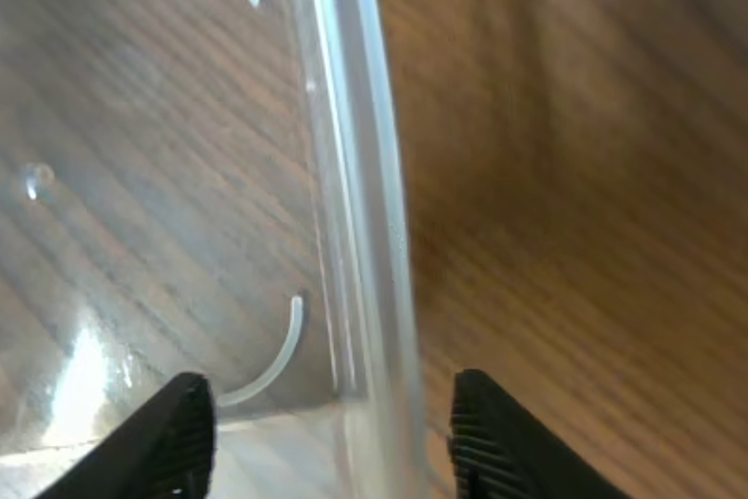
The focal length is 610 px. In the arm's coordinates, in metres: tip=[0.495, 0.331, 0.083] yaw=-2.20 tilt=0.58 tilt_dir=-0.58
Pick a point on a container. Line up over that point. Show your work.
Container: pixel (66, 193)
Where the gripper would land: (332, 360)
Gap right in the image ≈ -0.081 m
Gap up in the image ≈ 0.049 m
Image right, in the arm's axes = (cos(yaw), sin(yaw)) = (cos(-2.20), sin(-2.20)) = (-0.589, -0.808)
Image up, in the arm's axes = (-sin(yaw), cos(yaw)) = (0.808, -0.589)
Move = gap right * image right + gap up * image up = -0.081 * (-0.589, -0.808) + 0.049 * (0.808, -0.589) = (0.087, 0.037) m
Goal = tip + move = (0.495, 0.331) + (0.087, 0.037) = (0.582, 0.368) m
Distance to move = sqrt(0.087^2 + 0.037^2) = 0.095 m
Lined up before moving (within 0.02 m)? 0.095 >= 0.02, so no
